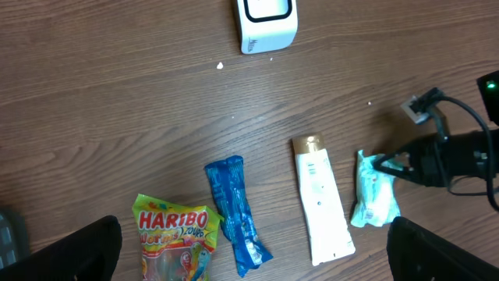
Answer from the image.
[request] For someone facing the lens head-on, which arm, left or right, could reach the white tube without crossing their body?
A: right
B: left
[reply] B
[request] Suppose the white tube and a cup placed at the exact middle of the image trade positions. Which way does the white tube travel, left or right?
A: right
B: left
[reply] B
